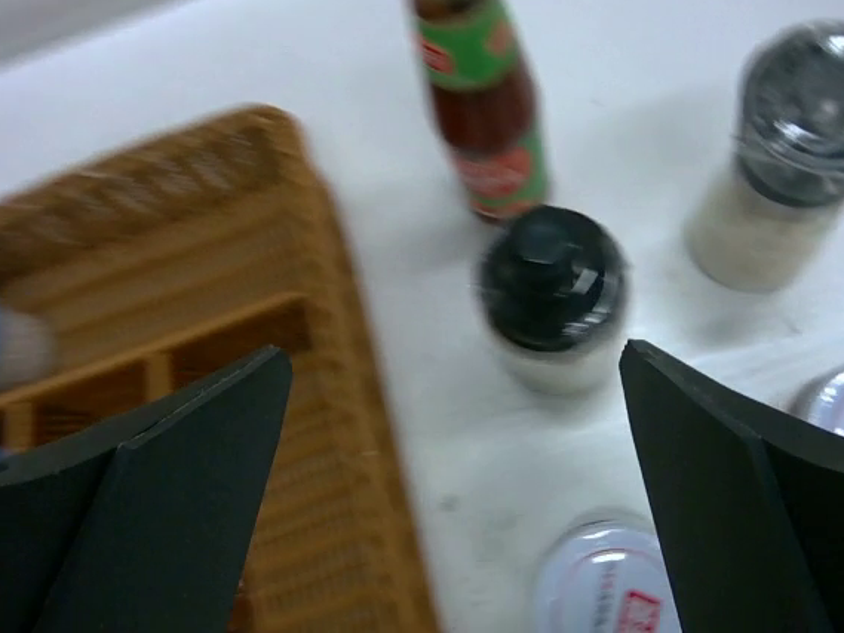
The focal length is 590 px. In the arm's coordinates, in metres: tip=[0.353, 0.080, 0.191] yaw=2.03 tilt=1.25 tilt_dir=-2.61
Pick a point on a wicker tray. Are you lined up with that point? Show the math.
Wicker tray: at (189, 251)
Going straight down, the gripper lands at: (533, 435)
Error right in the picture ~ -0.217 m
Error up in the picture ~ 0.121 m
Picture right, in the arm's axes = (cos(yaw), sin(yaw)) = (cos(2.03), sin(2.03)) = (-0.443, 0.896)
Picture up, in the arm's axes = (-sin(yaw), cos(yaw)) = (-0.896, -0.443)
Move = error right * picture right + error up * picture up = -0.217 * (-0.443, 0.896) + 0.121 * (-0.896, -0.443) = (-0.012, -0.248) m
New position = tip + move = (0.353, 0.080) + (-0.012, -0.248) = (0.341, -0.168) m
Distance to move = sqrt((-0.012)**2 + (-0.248)**2) = 0.248 m
Lined up (within 0.02 m)? 0.248 >= 0.02, so no
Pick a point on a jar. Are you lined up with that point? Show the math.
Jar: at (554, 277)
Going straight down, the gripper lands at: (533, 435)
Error right in the picture ~ 0.023 m
Error up in the picture ~ 0.038 m
Picture right, in the arm's axes = (cos(yaw), sin(yaw)) = (cos(2.03), sin(2.03)) = (-0.443, 0.896)
Picture up, in the arm's axes = (-sin(yaw), cos(yaw)) = (-0.896, -0.443)
Move = error right * picture right + error up * picture up = 0.023 * (-0.443, 0.896) + 0.038 * (-0.896, -0.443) = (-0.044, 0.004) m
New position = tip + move = (0.353, 0.080) + (-0.044, 0.004) = (0.309, 0.084) m
Distance to move = sqrt((-0.044)**2 + 0.004**2) = 0.044 m
Lined up (within 0.02 m)? 0.044 >= 0.02, so no
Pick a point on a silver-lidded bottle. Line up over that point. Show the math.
Silver-lidded bottle: at (841, 100)
Going straight down, the gripper lands at: (533, 435)
Error right in the picture ~ 0.125 m
Error up in the picture ~ 0.093 m
Picture right, in the arm's axes = (cos(yaw), sin(yaw)) = (cos(2.03), sin(2.03)) = (-0.443, 0.896)
Picture up, in the arm's axes = (-sin(yaw), cos(yaw)) = (-0.896, -0.443)
Move = error right * picture right + error up * picture up = 0.125 * (-0.443, 0.896) + 0.093 * (-0.896, -0.443) = (-0.139, 0.071) m
New position = tip + move = (0.353, 0.080) + (-0.139, 0.071) = (0.214, 0.151) m
Distance to move = sqrt((-0.139)**2 + 0.071**2) = 0.156 m
Lined up already (within 0.02 m)? 0.156 >= 0.02, so no
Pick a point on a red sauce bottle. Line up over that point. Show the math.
Red sauce bottle: at (485, 103)
Going straight down, the gripper lands at: (533, 435)
Error right in the picture ~ -0.001 m
Error up in the picture ~ 0.122 m
Picture right, in the arm's axes = (cos(yaw), sin(yaw)) = (cos(2.03), sin(2.03)) = (-0.443, 0.896)
Picture up, in the arm's axes = (-sin(yaw), cos(yaw)) = (-0.896, -0.443)
Move = error right * picture right + error up * picture up = -0.001 * (-0.443, 0.896) + 0.122 * (-0.896, -0.443) = (-0.109, -0.055) m
New position = tip + move = (0.353, 0.080) + (-0.109, -0.055) = (0.244, 0.025) m
Distance to move = sqrt((-0.109)**2 + (-0.055)**2) = 0.122 m
Lined up already (within 0.02 m)? 0.122 >= 0.02, so no
